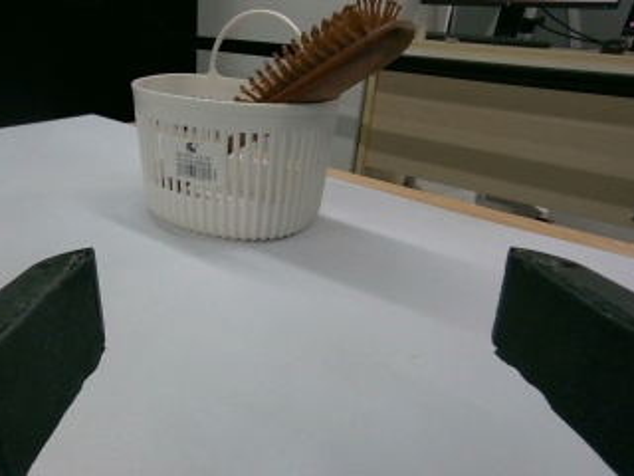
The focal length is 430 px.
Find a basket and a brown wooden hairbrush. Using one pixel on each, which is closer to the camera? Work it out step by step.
Basket: pixel (234, 153), depth ≈ 28.5 cm
Brown wooden hairbrush: pixel (359, 38), depth ≈ 24.7 cm
Depths: 24.7 < 28.5
Closer to the camera: brown wooden hairbrush
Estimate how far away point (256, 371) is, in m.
0.202
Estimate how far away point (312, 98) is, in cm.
27.8
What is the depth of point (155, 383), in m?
0.192
